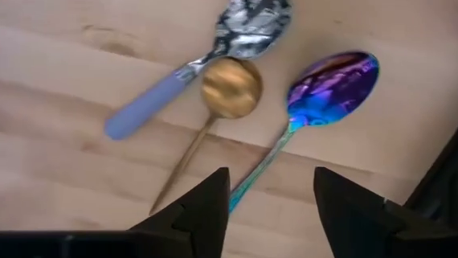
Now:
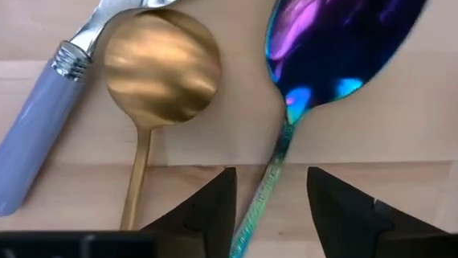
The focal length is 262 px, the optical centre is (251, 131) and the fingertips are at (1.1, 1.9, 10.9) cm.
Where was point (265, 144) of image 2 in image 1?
[272, 138]
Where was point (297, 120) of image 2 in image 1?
[294, 131]
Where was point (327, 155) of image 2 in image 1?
[303, 151]
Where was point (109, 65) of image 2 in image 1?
[207, 81]
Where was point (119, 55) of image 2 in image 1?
[213, 77]
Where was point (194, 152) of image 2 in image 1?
[233, 133]
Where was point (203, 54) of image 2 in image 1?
[255, 85]
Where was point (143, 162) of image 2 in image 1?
[205, 132]
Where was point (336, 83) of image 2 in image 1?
[319, 118]
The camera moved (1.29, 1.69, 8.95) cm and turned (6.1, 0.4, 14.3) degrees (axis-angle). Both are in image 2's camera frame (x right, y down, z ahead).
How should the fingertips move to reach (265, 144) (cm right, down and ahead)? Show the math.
In image 1: (272, 138)
Lens distortion: small
With the camera's turn undone = (272, 138) rotated by (-6.1, -0.4, -14.3) degrees = (275, 161)
Shift in y = 161 - 144 = 17 px
Pixels from centre = 161 - 131 = 30 px
Depth = (focal length * move down - pixels from centre * move ahead) / shift = (262 * 1.69 - 30 * 8.95) / 17 = (442.78 - 268.5) / 17 = 174.28 / 17 = 10.3 cm
Right of the camera = (x - centre x) * depth / focal length = (265 - 251) * 10.3 / 262 = 0.6 cm
Down from the camera = (y - centre y) * depth / focal length = (144 - 131) * 10.3 / 262 = 0.5 cm
From the fingertips = (right, down, depth) - fingertips = (0.6, 0.5, 10.3) - (1.1, 1.9, 10.9) = (-0.5, -1.4, -0.6) cm
Would closing now pinch that exact spot? maybe
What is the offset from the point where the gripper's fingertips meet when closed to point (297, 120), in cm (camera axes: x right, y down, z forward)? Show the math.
In image 1: (294, 131)
Lens distortion: small
With the camera's turn undone = (294, 131) rotated by (-6.1, -0.4, -14.3) degrees = (294, 148)
Shift in y = 148 - 120 = 28 px
Pixels from centre = 148 - 131 = 17 px
Depth = (focal length * move down - pixels from centre * move ahead) / shift = (262 * 1.69 - 17 * 8.95) / 28 = (442.78 - 152.15) / 28 = 290.63 / 28 = 10.4 cm
Right of the camera = (x - centre x) * depth / focal length = (297 - 251) * 10.4 / 262 = 1.8 cm
Down from the camera = (y - centre y) * depth / focal length = (120 - 131) * 10.4 / 262 = -0.4 cm
From the fingertips = (right, down, depth) - fingertips = (1.8, -0.4, 10.4) - (1.1, 1.9, 10.9) = (0.7, -2.3, -0.5) cm
Would closing now pinch that exact spot? no
